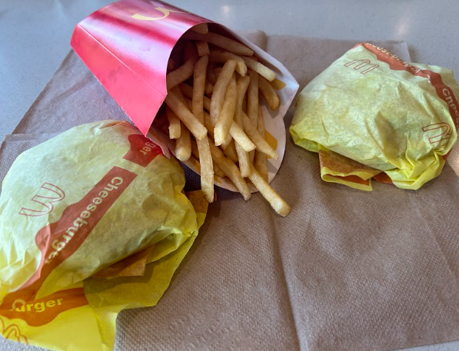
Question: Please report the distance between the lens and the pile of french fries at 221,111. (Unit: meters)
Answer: 0.267

